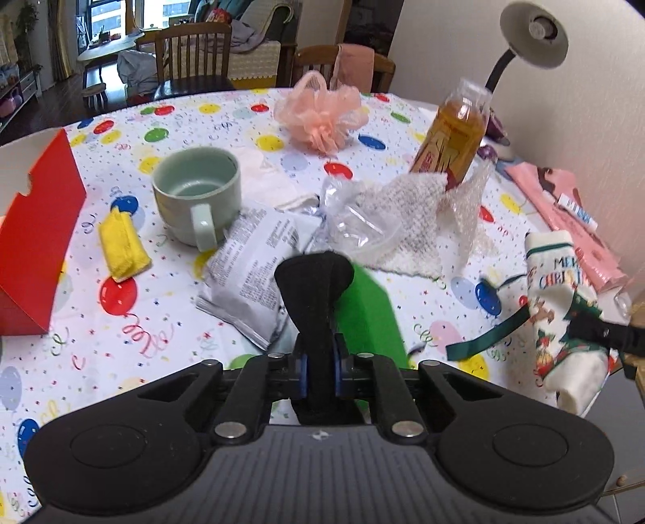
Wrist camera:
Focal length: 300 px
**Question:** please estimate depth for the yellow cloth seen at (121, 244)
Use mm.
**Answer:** 251 millimetres

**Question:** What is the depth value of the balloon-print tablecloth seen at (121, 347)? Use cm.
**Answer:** 21.2 centimetres

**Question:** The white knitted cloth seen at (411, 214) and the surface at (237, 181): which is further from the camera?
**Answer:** The white knitted cloth seen at (411, 214)

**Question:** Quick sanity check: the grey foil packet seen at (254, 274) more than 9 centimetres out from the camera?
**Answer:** Yes

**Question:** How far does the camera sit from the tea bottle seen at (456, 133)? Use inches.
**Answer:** 11.7 inches

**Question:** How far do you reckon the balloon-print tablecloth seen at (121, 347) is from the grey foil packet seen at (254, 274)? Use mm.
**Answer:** 135 millimetres

